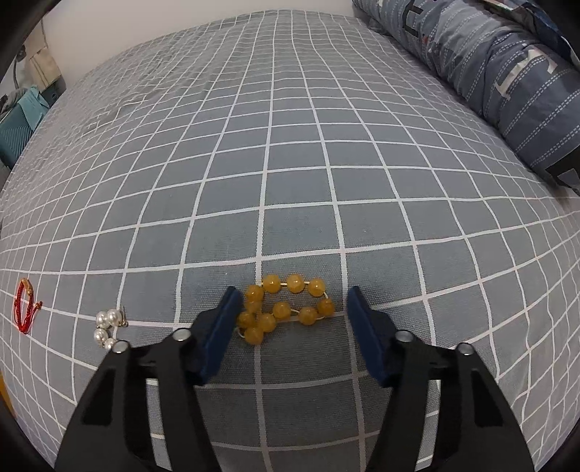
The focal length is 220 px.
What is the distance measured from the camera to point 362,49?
0.392 meters

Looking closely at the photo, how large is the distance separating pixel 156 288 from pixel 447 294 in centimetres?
18.1

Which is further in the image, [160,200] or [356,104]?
[356,104]

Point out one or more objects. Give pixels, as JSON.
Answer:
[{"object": "blue striped pillow", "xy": [506, 73]}, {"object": "yellow bead bracelet", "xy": [285, 308]}, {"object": "pearls", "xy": [106, 326]}, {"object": "red bracelet", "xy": [24, 304]}]

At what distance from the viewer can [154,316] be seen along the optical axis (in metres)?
0.107

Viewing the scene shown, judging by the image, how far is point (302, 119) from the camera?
8.36 inches

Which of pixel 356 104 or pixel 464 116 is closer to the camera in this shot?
pixel 356 104

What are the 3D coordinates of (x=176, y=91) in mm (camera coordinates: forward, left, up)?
(284, 206, 249)

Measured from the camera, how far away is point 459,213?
0.145 meters

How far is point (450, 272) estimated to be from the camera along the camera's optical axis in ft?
0.393

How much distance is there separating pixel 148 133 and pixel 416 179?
30.5cm

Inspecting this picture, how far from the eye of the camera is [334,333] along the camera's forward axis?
4.18 inches

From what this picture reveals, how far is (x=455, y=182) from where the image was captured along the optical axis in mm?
164

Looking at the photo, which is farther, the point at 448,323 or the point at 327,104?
the point at 327,104

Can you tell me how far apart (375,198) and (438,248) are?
0.058 metres

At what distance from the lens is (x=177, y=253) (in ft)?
0.424

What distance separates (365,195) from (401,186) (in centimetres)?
3.5

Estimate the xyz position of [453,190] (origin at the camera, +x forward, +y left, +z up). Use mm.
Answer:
(158, -138, 40)
